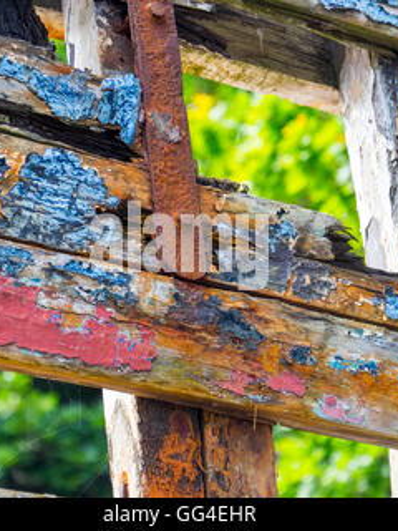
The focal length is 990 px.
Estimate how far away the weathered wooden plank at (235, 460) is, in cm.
206.4
